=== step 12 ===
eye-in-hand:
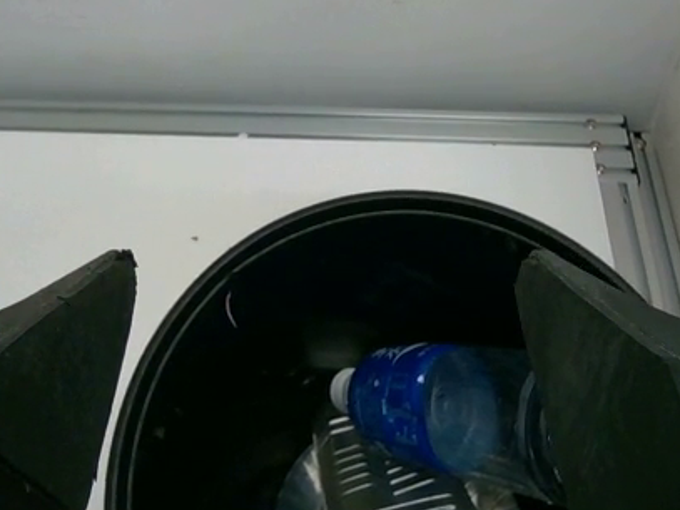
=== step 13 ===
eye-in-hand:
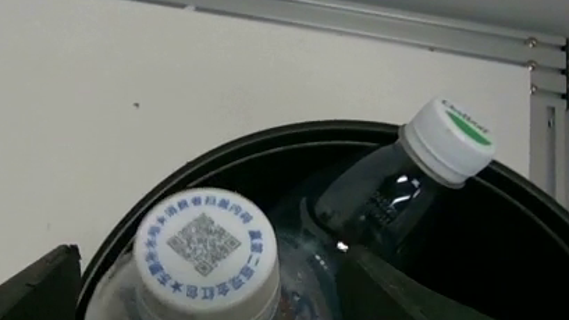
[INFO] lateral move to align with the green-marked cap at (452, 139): right 0.09 m
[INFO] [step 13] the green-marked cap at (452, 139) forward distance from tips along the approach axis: 0.06 m
